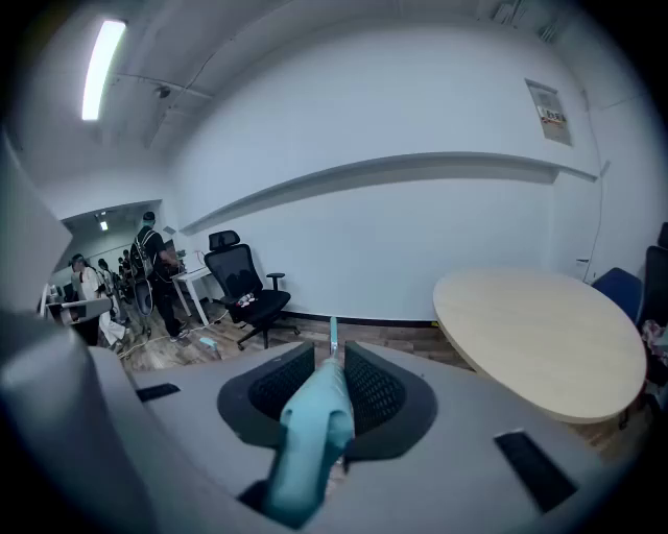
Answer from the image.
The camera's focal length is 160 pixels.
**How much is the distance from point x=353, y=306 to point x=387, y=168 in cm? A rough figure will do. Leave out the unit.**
128

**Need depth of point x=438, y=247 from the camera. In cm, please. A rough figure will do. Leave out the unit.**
111

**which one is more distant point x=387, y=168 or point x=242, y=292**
point x=242, y=292

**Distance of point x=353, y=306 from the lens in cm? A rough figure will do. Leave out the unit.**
157

